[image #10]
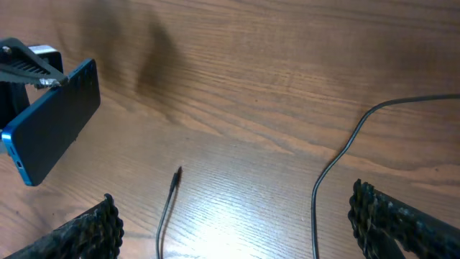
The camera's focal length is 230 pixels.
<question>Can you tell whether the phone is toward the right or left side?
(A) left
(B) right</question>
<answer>A</answer>
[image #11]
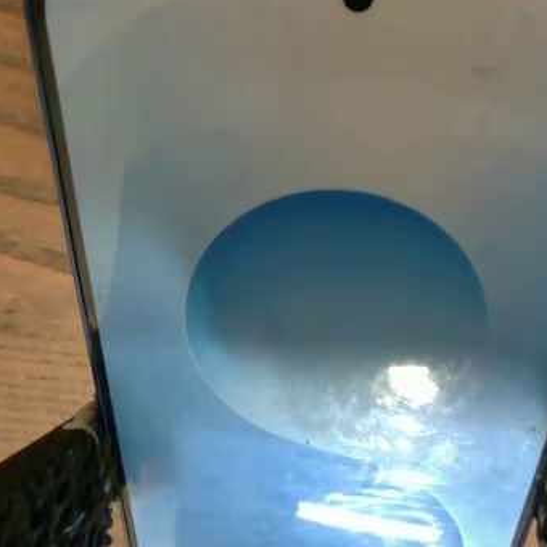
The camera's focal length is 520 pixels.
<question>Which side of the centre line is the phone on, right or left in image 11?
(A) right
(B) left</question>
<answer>A</answer>
